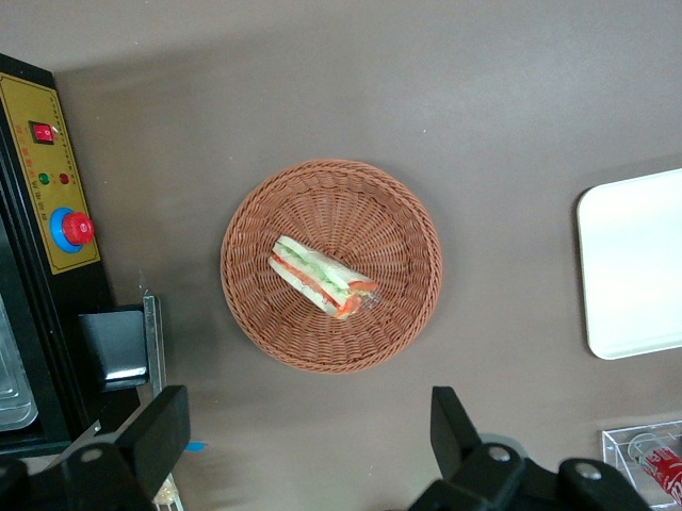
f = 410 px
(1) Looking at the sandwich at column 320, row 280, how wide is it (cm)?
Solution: 5.7 centimeters
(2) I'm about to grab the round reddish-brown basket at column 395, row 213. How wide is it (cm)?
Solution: 29.3 centimeters
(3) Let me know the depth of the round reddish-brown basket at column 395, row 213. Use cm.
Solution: 55.7 centimeters
